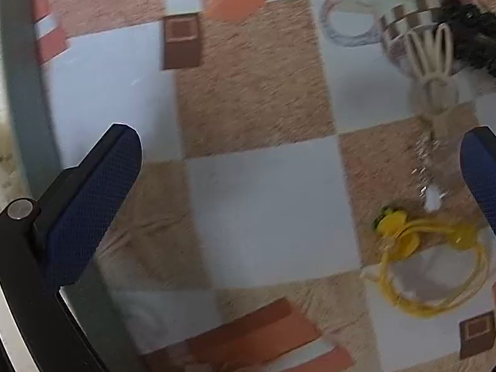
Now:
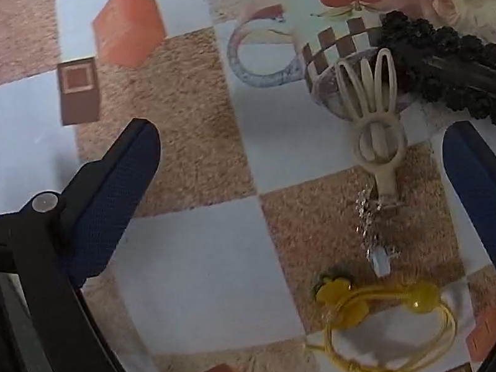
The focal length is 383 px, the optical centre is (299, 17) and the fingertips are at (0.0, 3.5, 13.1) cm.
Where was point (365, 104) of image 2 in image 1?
[427, 66]
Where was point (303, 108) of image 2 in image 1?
[379, 65]
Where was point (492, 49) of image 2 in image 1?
out of view
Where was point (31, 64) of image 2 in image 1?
[134, 15]
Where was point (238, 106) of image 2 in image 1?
[326, 60]
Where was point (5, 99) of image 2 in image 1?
[102, 45]
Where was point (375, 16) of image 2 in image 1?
out of view
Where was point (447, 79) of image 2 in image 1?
[490, 53]
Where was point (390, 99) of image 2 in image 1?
[446, 64]
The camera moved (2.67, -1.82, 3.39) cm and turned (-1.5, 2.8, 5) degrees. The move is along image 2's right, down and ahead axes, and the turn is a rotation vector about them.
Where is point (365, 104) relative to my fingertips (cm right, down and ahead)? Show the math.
Same point in image 1: (427, 66)
Lens distortion: small
Without the rotation = (427, 66) rotated by (1.5, -2.8, -5) degrees = (409, 45)
Shift in y = 45 − 104 = -59 px
Pixels from centre = 45 − 17 = 28 px
Depth = (focal length × move down − pixels from centre × move ahead) ÷ shift = (383 × (-1.82) − 28 × 3.39) ÷ (-59) = (-697.06 − 94.92) ÷ (-59) = -791.98 ÷ (-59) = 13.4 cm
Right of the camera = (x − centre x) × depth ÷ focal length = (365 − 299) × 13.4 ÷ 383 = 2.3 cm
Down from the camera = (y − centre y) × depth ÷ focal length = (104 − 17) × 13.4 ÷ 383 = 3.0 cm
Offset = (right, down, depth) − fingertips = (2.3, 3.0, 13.4) − (0.0, 3.5, 13.1) = (2.3, -0.5, 0.3) cm
Between the fingers? maybe
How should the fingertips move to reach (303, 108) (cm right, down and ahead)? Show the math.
Same point in image 1: (379, 65)
Lens distortion: small
Without the rotation = (379, 65) rotated by (1.5, -2.8, -5) degrees = (363, 48)
Shift in x = 363 − 303 = 60 px
Pixels from centre = 363 − 299 = 64 px
Depth = (focal length × move right − pixels from centre × move ahead) ÷ shift = (383 × 2.67 − 64 × 3.39) ÷ 60 = (1022.61 − 216.96) ÷ 60 = 805.65 ÷ 60 = 13.4 cm
Right of the camera = (x − centre x) × depth ÷ focal length = (303 − 299) × 13.4 ÷ 383 = 0.1 cm
Down from the camera = (y − centre y) × depth ÷ focal length = (108 − 17) × 13.4 ÷ 383 = 3.2 cm
Offset = (right, down, depth) − fingertips = (0.1, 3.2, 13.4) − (0.0, 3.5, 13.1) = (0.1, -0.3, 0.3) cm
Between the fingers? yes
